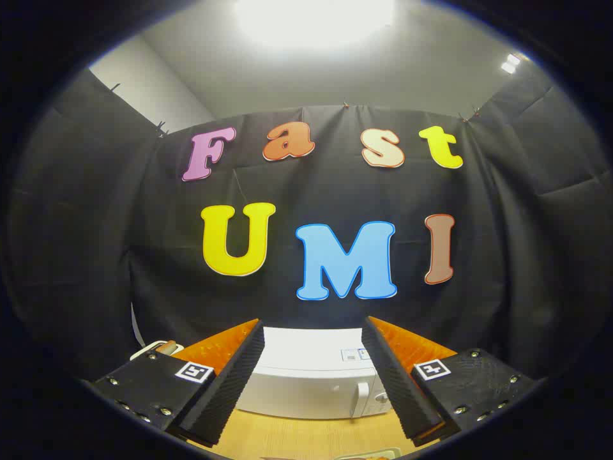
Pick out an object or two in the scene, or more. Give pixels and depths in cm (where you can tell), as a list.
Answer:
- wooden table [295,437]
- vertical white handle [361,399]
- white microwave [308,374]: 32.1 cm
- bright ceiling light [315,19]

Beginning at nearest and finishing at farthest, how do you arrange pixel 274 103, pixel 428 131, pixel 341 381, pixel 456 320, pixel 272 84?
1. pixel 341 381
2. pixel 456 320
3. pixel 428 131
4. pixel 272 84
5. pixel 274 103

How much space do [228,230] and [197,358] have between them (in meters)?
0.722

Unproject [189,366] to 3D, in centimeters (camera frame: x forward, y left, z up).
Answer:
(6.7, 5.7, -7.3)

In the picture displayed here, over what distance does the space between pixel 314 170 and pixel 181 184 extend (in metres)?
0.614

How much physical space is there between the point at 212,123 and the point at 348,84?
156.4cm

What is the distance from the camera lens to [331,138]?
32.25 inches

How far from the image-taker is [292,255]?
0.714 metres

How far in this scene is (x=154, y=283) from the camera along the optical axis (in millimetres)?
717

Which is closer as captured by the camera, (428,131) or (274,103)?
(428,131)

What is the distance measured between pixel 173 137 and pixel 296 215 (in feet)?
3.098

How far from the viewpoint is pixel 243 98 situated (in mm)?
1854

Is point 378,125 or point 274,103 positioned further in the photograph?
point 274,103

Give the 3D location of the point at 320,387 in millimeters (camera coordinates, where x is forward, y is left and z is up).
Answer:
(293, -23, -349)

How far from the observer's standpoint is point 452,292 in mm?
633

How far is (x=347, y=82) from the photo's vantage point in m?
1.596

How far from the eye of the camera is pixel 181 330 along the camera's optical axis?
67.5cm

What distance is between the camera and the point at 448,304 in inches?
24.62
